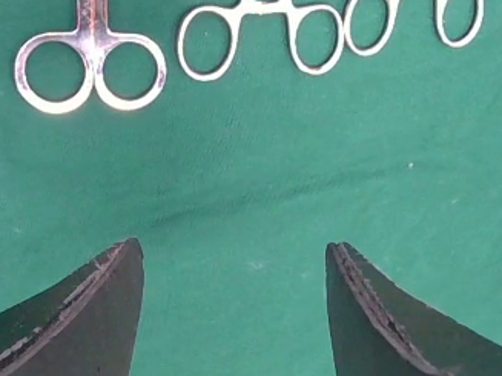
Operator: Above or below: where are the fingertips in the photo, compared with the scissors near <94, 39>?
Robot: In the photo, the fingertips are below the scissors near <94, 39>.
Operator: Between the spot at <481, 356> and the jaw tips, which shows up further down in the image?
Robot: The spot at <481, 356> is further down in the image.
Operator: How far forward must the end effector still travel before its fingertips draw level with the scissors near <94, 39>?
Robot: Still 92 mm.
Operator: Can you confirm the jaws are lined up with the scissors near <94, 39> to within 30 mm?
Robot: nope
